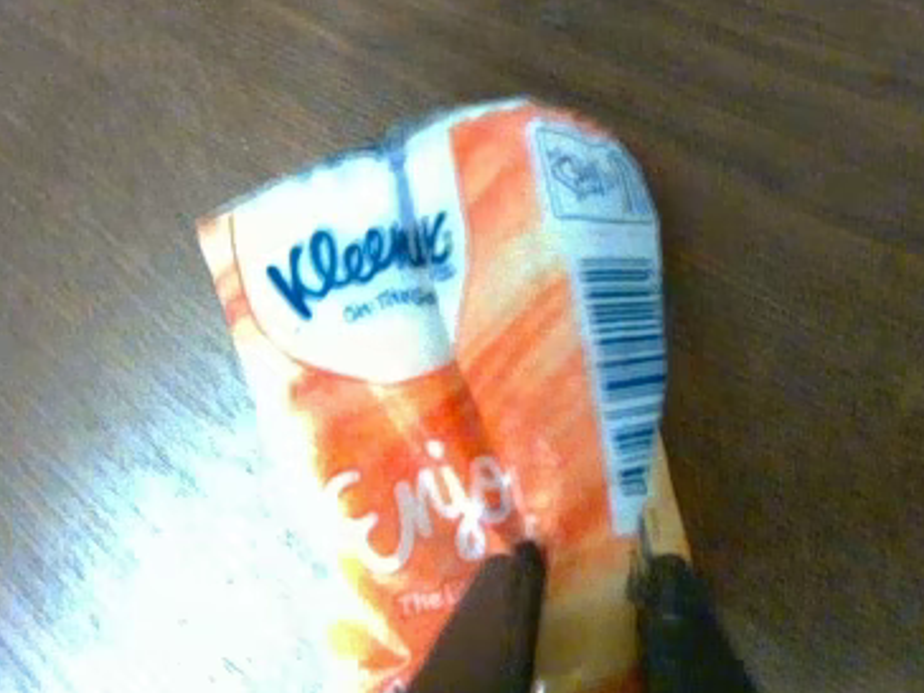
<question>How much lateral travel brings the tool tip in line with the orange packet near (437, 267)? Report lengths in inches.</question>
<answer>0.6 in to the left</answer>
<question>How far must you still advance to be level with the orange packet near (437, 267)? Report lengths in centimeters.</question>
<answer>1.7 cm</answer>
